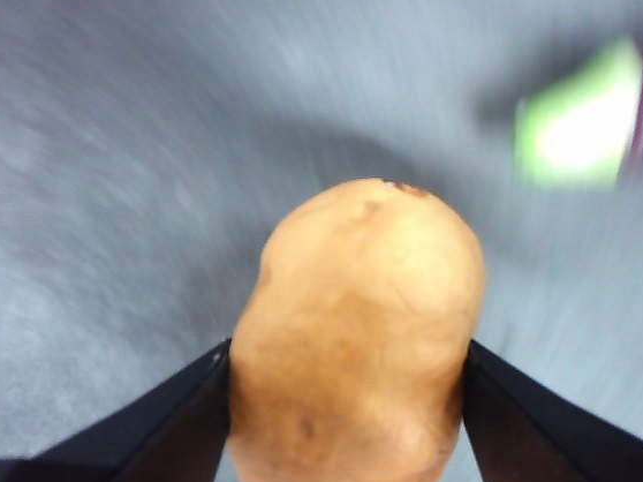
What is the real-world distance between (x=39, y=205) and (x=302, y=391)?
0.142 metres

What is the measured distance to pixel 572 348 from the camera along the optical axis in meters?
0.170

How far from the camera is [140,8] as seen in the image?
7.14 inches

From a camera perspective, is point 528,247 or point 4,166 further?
point 4,166

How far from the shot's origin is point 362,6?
0.168 meters

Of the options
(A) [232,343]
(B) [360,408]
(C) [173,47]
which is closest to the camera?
(B) [360,408]

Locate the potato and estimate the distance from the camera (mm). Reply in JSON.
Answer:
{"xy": [360, 346], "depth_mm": 103}

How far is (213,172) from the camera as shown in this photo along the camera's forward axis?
0.606 feet

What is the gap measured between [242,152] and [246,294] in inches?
1.96

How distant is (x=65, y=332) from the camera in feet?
0.663

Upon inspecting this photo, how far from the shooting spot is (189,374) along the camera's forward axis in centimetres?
10.9

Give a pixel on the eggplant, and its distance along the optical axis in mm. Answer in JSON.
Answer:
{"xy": [591, 115], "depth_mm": 134}

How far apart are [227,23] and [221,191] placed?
55 mm

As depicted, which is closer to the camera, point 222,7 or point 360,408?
point 360,408

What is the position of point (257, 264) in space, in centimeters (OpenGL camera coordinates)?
(-2.3, -0.8, -18.6)

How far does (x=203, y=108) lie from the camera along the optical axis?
0.182 m

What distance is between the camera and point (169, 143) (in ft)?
0.610

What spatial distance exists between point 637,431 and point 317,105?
0.499 feet

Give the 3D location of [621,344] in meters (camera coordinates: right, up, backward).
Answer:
(0.098, -0.034, -0.167)
